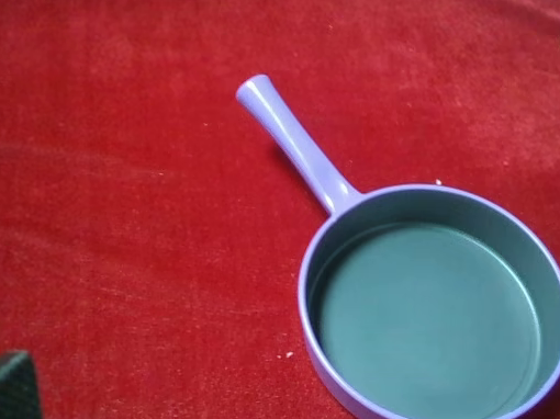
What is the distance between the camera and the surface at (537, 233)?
418 millimetres
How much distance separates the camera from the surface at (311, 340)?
340 millimetres
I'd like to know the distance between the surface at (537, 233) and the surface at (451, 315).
86 millimetres
